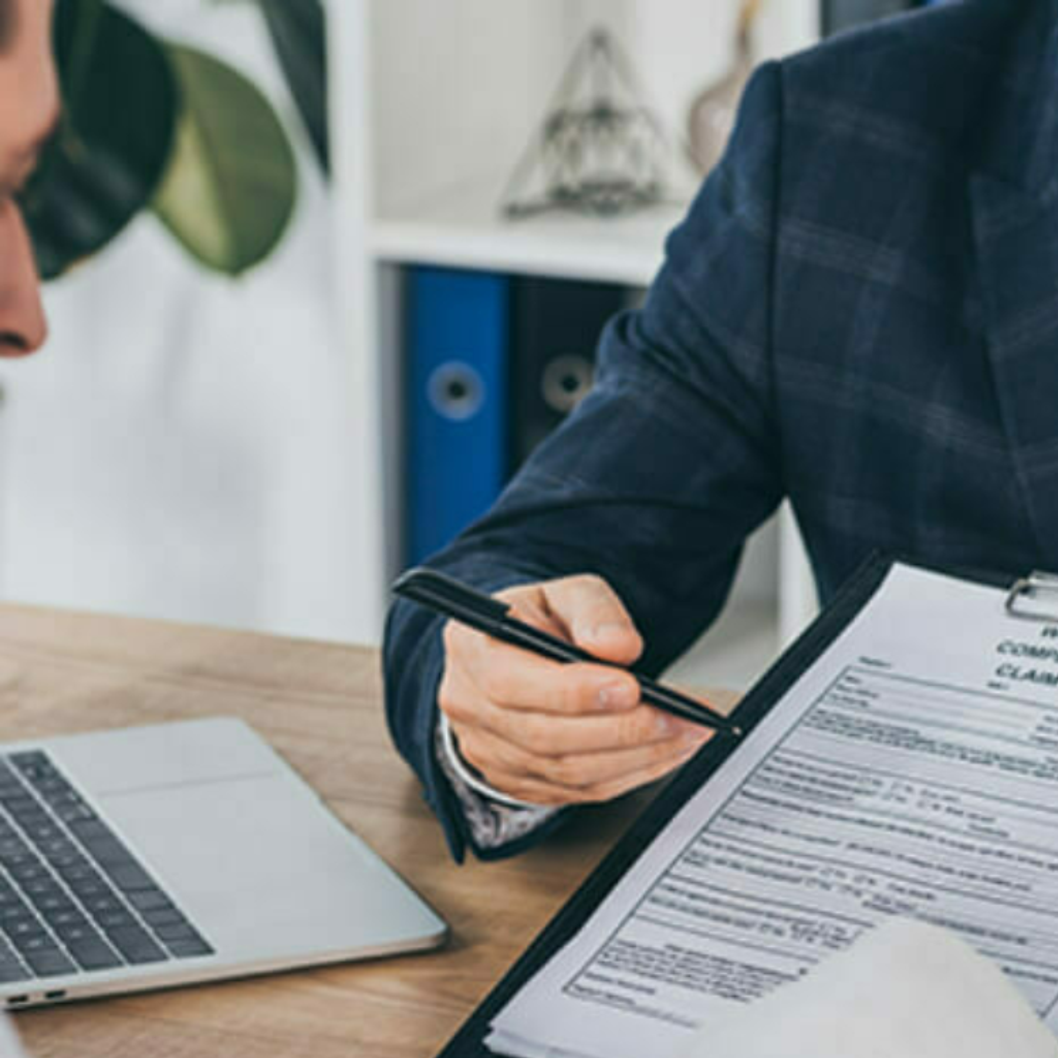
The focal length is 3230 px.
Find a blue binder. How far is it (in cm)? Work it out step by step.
Location: (455, 404)
Edge pixels: (440, 548), (463, 270)
Size in the image = √((463 − 440)² + (548 − 270)²) = 279 px
True size ≈ 19.7 cm
Depth = focal length × true size ÷ size in the image = 3230 × 19.7 ÷ 279 = 228.1 cm
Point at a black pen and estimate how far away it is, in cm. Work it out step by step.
Location: (538, 639)
Edge pixels: (402, 577), (740, 733)
Size in the image = √((740 − 402)² + (733 − 577)²) = 372 px
True size ≈ 14.0 cm
Depth = focal length × true size ÷ size in the image = 3230 × 14.0 ÷ 372 = 121.6 cm
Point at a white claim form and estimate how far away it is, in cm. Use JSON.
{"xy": [920, 815], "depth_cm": 116.0}
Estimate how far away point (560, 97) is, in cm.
239.2
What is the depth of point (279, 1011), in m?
1.149
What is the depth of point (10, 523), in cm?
276.1
